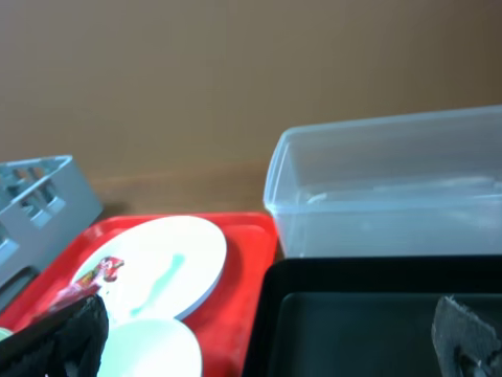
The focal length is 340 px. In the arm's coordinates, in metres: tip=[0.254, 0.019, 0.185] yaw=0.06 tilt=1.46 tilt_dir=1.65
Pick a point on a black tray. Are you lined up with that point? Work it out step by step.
Black tray: at (346, 309)
Going straight down, the gripper lands: below the picture
Offset right in the picture ≈ 0.039 m
Offset up in the picture ≈ 0.153 m
Picture right, in the arm's axes = (cos(yaw), sin(yaw)) = (cos(0.06), sin(0.06)) = (0.998, 0.060)
Picture up, in the arm's axes = (-sin(yaw), cos(yaw)) = (-0.060, 0.998)
Move = offset right * picture right + offset up * picture up = 0.039 * (0.998, 0.060) + 0.153 * (-0.060, 0.998) = (0.030, 0.155) m
New position = tip + move = (0.254, 0.019) + (0.030, 0.155) = (0.284, 0.174) m
Distance to move = sqrt(0.030^2 + 0.155^2) = 0.158 m
Lined up (within 0.02 m)? 0.158 >= 0.02, so no
